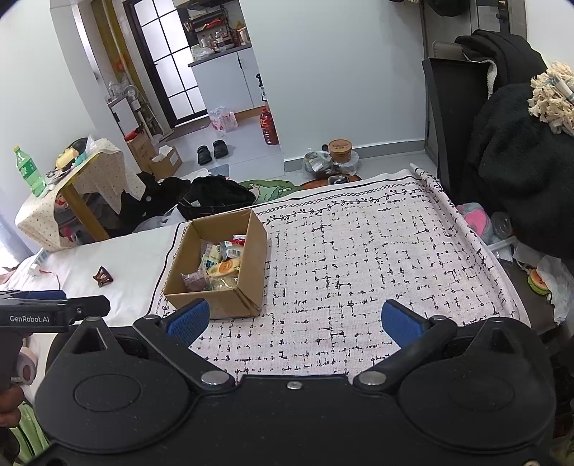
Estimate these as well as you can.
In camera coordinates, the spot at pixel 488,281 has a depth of 0.357 meters.
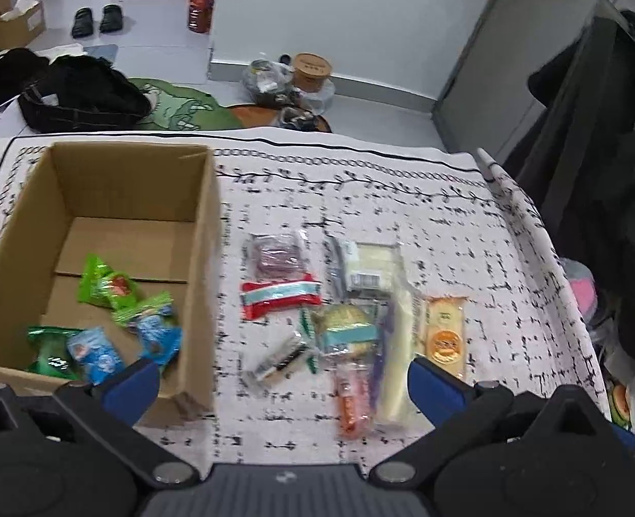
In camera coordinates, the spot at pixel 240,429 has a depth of 0.265 meters.
